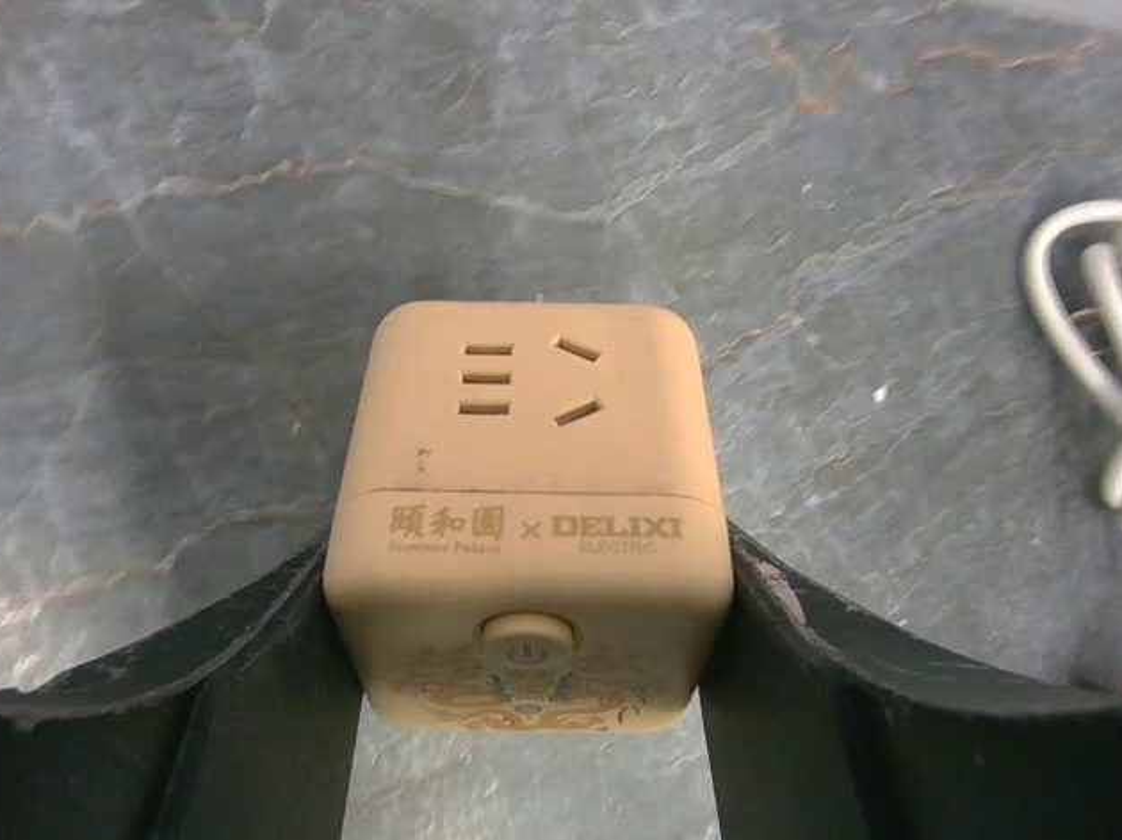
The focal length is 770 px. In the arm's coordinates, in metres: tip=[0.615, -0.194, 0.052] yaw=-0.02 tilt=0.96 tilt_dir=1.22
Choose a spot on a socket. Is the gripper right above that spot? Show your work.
Socket: at (531, 573)
Spot straight below the gripper: (531, 525)
Error right in the picture ≈ -0.019 m
Error up in the picture ≈ 0.000 m
Picture right, in the arm's axes = (cos(yaw), sin(yaw)) = (cos(-0.02), sin(-0.02)) = (1.000, -0.020)
Picture up, in the arm's axes = (-sin(yaw), cos(yaw)) = (0.020, 1.000)
Move = error right × picture right + error up × picture up = -0.019 × (1.000, -0.020) + 0.000 × (0.020, 1.000) = (-0.019, 0.000) m
New position = tip + move = (0.615, -0.194) + (-0.019, 0.000) = (0.596, -0.194) m
Distance to move = √((-0.019)² + 0.000²) = 0.019 m
Lined up (within 0.02 m)? 0.019 < 0.02, so yes
